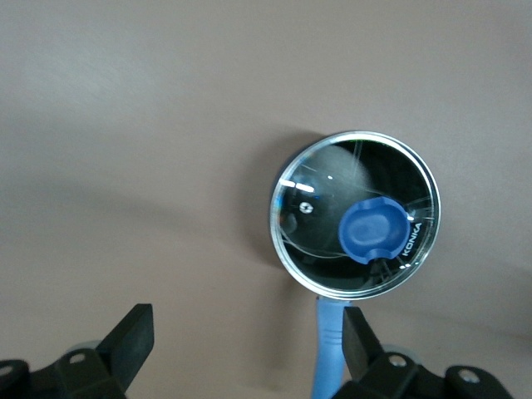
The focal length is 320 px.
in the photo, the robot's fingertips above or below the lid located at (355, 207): Below.
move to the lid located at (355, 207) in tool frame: Right by 8 centimetres, up by 5 centimetres and forward by 11 centimetres.
